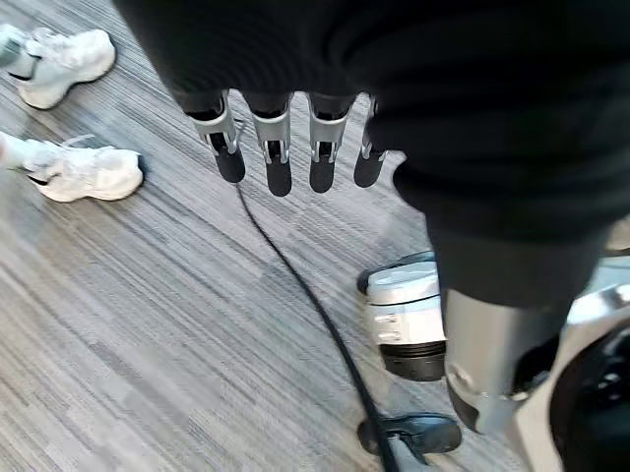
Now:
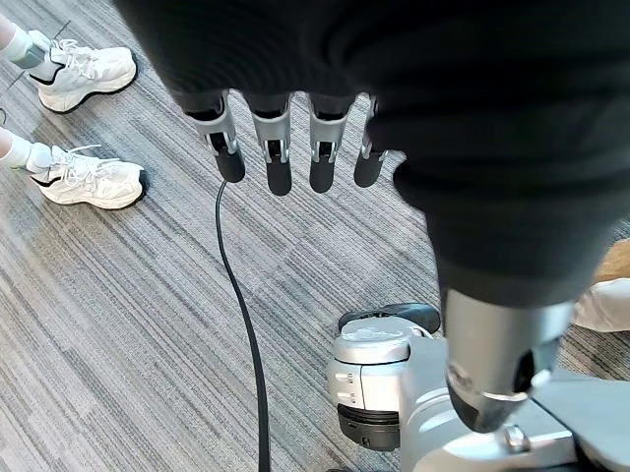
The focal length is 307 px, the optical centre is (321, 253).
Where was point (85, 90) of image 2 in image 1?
[67, 82]
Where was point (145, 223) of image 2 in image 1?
[150, 209]
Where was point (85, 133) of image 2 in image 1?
[73, 126]
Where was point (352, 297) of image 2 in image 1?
[368, 254]
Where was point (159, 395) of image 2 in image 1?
[192, 373]
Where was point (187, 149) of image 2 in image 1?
[180, 128]
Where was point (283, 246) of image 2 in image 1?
[291, 213]
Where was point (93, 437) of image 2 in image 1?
[132, 421]
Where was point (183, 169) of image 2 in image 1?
[179, 149]
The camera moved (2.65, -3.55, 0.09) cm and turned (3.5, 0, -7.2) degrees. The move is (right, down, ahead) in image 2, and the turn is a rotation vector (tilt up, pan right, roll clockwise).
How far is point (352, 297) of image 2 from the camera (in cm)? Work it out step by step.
Match in image 1: (368, 254)
Lens distortion: small
Without the rotation = (368, 254) rotated by (-3.5, 0, 7.2) degrees = (366, 279)
Shift in y = 279 - 297 = -18 px
Pixels from centre = 279 - 253 = 26 px
Depth = (focal length * move down - pixels from centre * move ahead) / shift = (307 * (-3.55) - 26 * 0.09) / (-18) = (-1089.85 - 2.34) / (-18) = -1092.19 / (-18) = 60.7 cm
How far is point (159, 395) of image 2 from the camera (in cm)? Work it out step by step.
Match in image 1: (192, 373)
Lens distortion: small
Without the rotation = (192, 373) rotated by (-3.5, 0, 7.2) degrees = (173, 377)
Shift in y = 377 - 395 = -18 px
Pixels from centre = 377 - 253 = 124 px
Depth = (focal length * move down - pixels from centre * move ahead) / shift = (307 * (-3.55) - 124 * 0.09) / (-18) = (-1089.85 - 11.16) / (-18) = -1101.01 / (-18) = 61.2 cm
